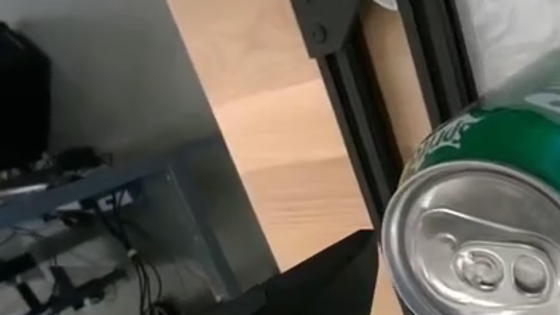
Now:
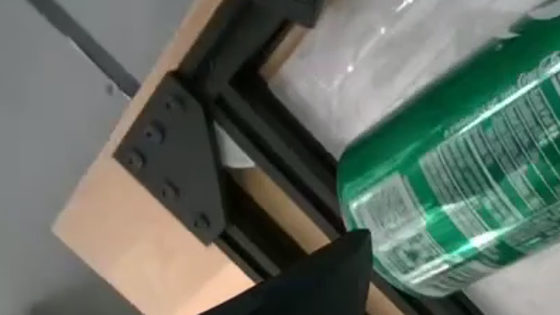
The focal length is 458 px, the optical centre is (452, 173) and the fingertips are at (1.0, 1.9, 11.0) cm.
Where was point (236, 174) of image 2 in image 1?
[367, 7]
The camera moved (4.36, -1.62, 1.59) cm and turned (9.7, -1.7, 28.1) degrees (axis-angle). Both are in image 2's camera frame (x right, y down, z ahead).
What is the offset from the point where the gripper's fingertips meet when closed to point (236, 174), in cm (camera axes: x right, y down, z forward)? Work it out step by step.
Match in image 1: (367, 7)
Lens distortion: small
Without the rotation = (367, 7) rotated by (-9.7, 1.7, -28.1) degrees = (336, 141)
Shift in x = 336 - 236 = 100 px
Pixels from centre = 336 - 452 = -116 px
Depth = (focal length * move right - pixels from centre * move ahead) / shift = (458 * 4.36 - (-116) * 1.59) / 100 = (1996.88 - (-184.44)) / 100 = 2181.32 / 100 = 21.8 cm
Right of the camera = (x - centre x) * depth / focal length = (236 - 452) * 21.8 / 458 = -10.3 cm
Down from the camera = (y - centre y) * depth / focal length = (174 - 173) * 21.8 / 458 = 0.0 cm
Offset = (right, down, depth) - fingertips = (-10.3, 0.0, 21.8) - (1.0, 1.9, 11.0) = (-11.3, -1.9, 10.8) cm
If I closed now, would that point be between the fingertips? no
